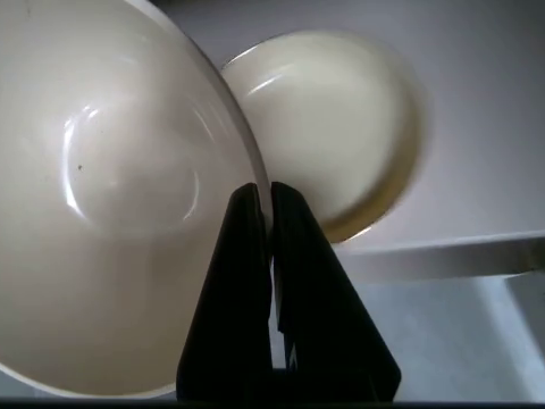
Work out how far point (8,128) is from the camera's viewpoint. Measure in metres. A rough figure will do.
0.16
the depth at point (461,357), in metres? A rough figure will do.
0.53
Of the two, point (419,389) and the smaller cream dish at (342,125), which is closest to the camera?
smaller cream dish at (342,125)
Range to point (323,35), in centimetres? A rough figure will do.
26
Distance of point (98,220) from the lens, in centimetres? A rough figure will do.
18
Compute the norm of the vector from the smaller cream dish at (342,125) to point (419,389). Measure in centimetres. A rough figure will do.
45
